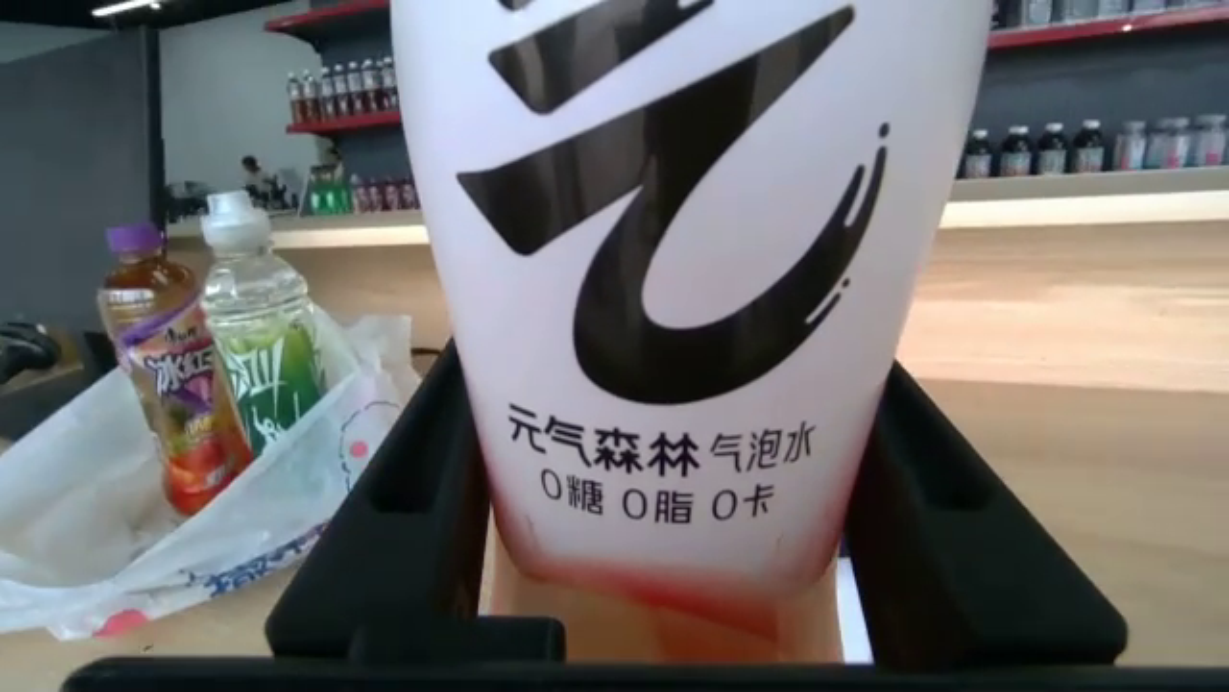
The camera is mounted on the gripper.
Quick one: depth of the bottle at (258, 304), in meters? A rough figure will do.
0.41 meters

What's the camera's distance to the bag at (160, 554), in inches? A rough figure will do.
14 inches

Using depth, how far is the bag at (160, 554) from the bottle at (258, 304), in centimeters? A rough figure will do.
16 centimeters

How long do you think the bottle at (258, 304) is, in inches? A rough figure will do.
6 inches

